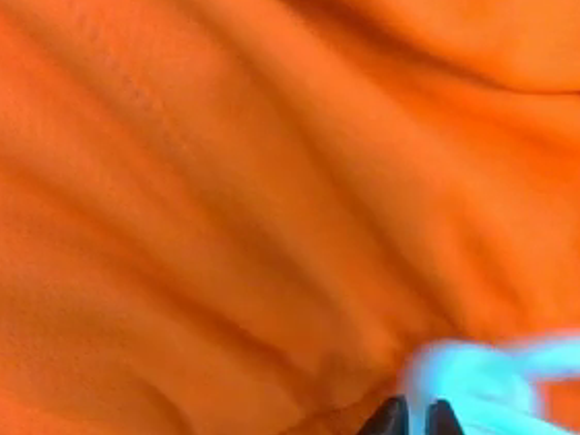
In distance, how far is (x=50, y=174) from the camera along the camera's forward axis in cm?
16.4

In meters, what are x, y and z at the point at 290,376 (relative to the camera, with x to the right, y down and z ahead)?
(0.000, 0.035, 0.181)

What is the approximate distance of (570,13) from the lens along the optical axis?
0.18m

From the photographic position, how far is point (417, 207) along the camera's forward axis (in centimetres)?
17.4

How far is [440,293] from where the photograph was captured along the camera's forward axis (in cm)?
18.0

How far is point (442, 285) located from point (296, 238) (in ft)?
0.11

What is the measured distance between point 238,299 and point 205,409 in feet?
0.08

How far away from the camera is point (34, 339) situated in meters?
0.17

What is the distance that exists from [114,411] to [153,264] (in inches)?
1.23

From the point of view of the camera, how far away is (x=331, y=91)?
170 millimetres

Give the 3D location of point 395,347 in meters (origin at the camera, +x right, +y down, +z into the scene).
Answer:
(0.024, 0.030, 0.183)

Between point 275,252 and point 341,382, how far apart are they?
3.3 centimetres

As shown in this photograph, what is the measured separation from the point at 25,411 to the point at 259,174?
0.214ft

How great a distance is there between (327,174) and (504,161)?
0.04 metres

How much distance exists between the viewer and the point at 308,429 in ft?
0.59

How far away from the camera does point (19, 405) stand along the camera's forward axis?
0.17 meters

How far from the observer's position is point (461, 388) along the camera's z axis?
0.18m

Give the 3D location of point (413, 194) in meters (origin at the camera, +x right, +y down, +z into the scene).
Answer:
(0.027, -0.005, 0.174)
